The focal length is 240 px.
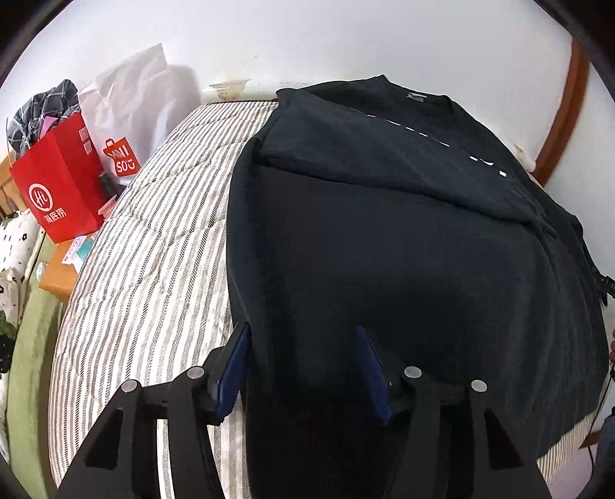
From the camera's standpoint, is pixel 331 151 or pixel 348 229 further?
pixel 331 151

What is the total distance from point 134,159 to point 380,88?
1.664 feet

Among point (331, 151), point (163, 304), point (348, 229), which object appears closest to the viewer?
point (163, 304)

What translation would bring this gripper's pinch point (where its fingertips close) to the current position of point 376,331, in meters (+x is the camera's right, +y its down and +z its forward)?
(0.045, 0.005, 0.007)

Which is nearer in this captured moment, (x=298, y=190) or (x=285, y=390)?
(x=285, y=390)

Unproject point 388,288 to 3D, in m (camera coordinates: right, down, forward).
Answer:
(0.058, 0.015, 0.154)

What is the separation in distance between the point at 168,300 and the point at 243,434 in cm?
10.2

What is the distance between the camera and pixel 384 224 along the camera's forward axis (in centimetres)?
18.7

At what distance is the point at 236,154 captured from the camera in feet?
0.849

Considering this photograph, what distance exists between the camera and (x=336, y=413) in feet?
0.357

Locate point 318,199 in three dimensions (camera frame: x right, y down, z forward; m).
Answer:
(0.012, -0.057, 0.197)

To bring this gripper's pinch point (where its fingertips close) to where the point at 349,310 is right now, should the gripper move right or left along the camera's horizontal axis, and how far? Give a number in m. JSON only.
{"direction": "right", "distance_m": 0.029}

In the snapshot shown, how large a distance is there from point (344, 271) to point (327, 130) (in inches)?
7.15

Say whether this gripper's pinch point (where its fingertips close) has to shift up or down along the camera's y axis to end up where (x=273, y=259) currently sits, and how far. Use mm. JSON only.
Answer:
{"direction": "up", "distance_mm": 39}

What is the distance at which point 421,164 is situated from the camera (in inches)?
9.44

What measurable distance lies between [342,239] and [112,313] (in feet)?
0.613

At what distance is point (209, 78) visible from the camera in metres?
0.362

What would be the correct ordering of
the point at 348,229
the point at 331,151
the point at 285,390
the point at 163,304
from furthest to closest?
1. the point at 331,151
2. the point at 348,229
3. the point at 163,304
4. the point at 285,390

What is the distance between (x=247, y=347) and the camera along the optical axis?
109 mm

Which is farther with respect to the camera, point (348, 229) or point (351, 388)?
point (348, 229)

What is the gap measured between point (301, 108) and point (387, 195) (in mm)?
206

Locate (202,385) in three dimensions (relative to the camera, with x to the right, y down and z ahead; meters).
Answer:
(-0.036, 0.043, 0.071)

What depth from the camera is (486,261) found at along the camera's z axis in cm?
17.4

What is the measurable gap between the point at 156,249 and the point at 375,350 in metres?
0.179

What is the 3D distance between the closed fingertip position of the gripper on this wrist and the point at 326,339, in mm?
16

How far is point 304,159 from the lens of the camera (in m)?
0.215

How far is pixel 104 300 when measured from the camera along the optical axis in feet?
0.455
